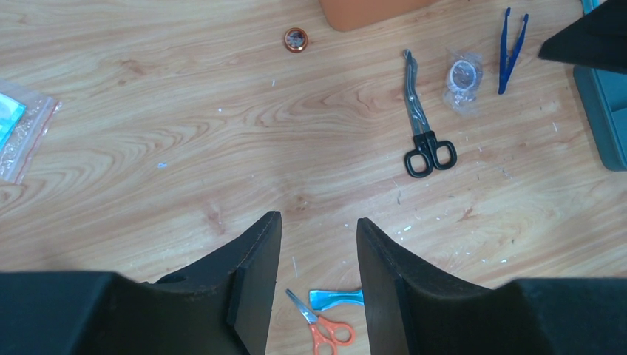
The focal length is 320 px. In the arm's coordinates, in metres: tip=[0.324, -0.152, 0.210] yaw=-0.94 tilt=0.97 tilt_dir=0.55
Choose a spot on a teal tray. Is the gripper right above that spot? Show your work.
Teal tray: pixel (602, 85)
Going straight down, the gripper lands at: (298, 215)
Error right in the image: about 0.352 m
Error up in the image: about 0.159 m
Image right, in the arm's axes = (cos(yaw), sin(yaw)) = (cos(-0.94), sin(-0.94)) = (0.590, -0.808)
Image up, in the arm's axes = (-sin(yaw), cos(yaw)) = (0.808, 0.590)
Move = error right * image right + error up * image up = 0.352 * (0.590, -0.808) + 0.159 * (0.808, 0.590) = (0.336, -0.191) m
Target = tip + move = (0.324, -0.152) + (0.336, -0.191) = (0.660, -0.343) m
Distance to move = sqrt(0.336^2 + (-0.191)^2) = 0.386 m
Lined up (within 0.02 m)? 0.386 >= 0.02, so no
